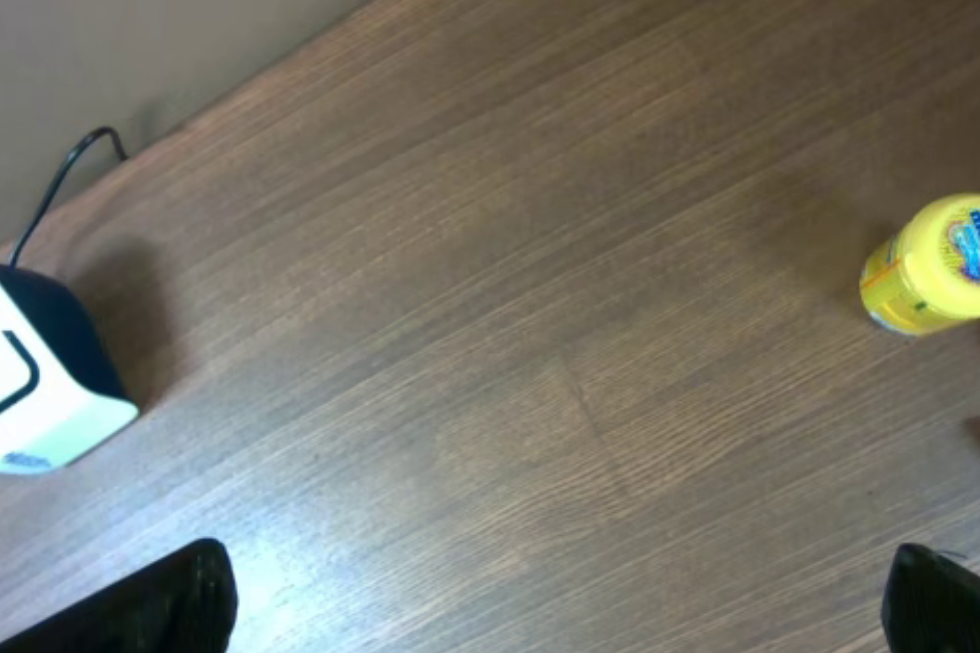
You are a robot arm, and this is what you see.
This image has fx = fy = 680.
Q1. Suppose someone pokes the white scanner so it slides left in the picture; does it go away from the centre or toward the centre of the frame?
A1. away from the centre

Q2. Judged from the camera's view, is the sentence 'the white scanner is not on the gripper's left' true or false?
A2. false

